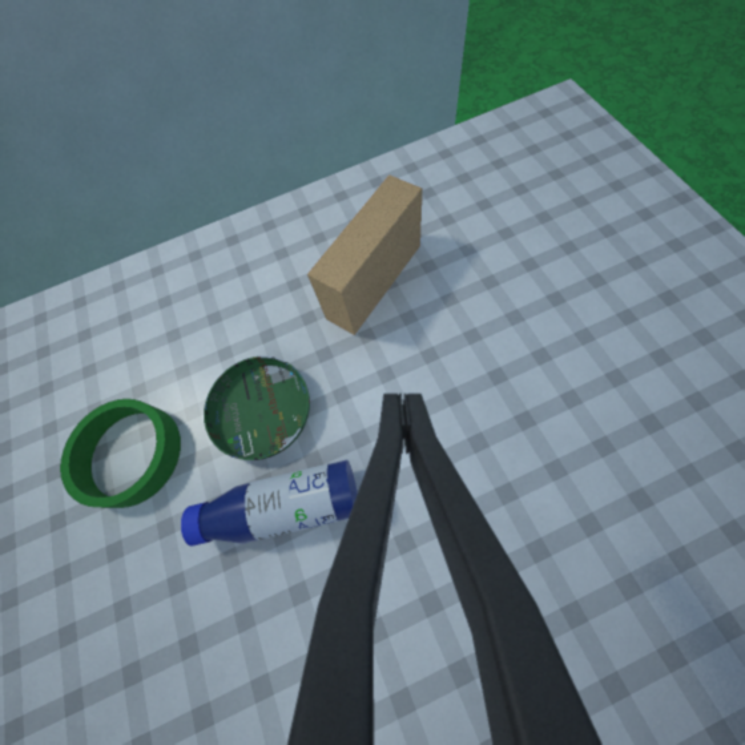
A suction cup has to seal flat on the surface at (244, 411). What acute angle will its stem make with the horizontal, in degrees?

90 degrees

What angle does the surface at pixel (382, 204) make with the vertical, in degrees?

90 degrees

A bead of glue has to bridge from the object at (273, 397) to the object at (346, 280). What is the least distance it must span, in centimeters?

5.9 cm

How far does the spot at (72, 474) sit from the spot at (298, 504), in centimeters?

20.5 cm

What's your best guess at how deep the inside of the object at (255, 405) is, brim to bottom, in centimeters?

1.4 cm

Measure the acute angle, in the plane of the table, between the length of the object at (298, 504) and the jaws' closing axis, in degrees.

12 degrees

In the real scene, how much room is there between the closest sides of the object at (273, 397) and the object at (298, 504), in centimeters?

1.8 cm

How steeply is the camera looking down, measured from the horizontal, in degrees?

68 degrees

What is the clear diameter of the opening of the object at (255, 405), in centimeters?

9.1 cm

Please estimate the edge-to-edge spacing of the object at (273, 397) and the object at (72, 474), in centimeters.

3.1 cm

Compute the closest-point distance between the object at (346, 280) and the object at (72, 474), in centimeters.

17.0 cm

